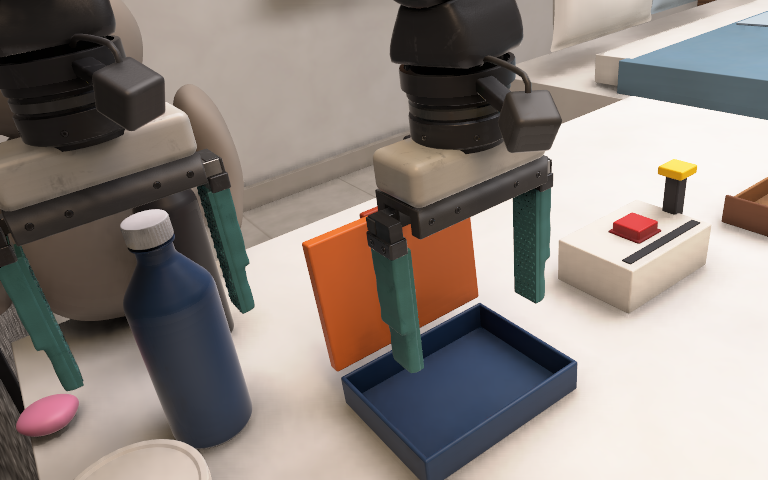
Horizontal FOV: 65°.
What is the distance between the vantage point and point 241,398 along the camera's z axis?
1.678 feet

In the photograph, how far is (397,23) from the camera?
1.124 feet

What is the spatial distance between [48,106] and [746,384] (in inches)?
21.17

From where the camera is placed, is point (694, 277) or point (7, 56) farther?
point (694, 277)

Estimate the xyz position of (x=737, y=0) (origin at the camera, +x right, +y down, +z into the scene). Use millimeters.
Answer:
(1496, -1014, 2574)

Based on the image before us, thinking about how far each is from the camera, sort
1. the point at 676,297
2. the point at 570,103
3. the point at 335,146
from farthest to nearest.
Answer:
the point at 335,146, the point at 570,103, the point at 676,297

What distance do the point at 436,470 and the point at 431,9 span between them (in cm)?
31.2

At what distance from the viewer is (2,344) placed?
3.312 ft

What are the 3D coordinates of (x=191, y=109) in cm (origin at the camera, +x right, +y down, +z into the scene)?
(-20.9, -14.1, 65.9)

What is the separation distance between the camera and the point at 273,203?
2726mm

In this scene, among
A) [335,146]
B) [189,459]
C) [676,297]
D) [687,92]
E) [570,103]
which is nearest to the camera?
[189,459]

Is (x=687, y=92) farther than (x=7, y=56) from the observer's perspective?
Yes

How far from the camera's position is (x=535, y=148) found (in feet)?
1.015

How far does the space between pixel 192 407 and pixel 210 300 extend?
0.091 metres

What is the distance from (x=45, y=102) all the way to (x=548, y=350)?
0.414 meters

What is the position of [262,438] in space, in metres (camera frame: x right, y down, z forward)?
(-0.102, 0.167, 0.510)

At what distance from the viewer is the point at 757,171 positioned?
2.719ft

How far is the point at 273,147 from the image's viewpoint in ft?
8.889

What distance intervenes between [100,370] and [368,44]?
2.426 meters

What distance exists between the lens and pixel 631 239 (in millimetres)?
617

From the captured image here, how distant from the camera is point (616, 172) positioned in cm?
88.1

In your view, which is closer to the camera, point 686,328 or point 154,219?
point 154,219

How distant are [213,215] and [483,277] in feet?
1.188
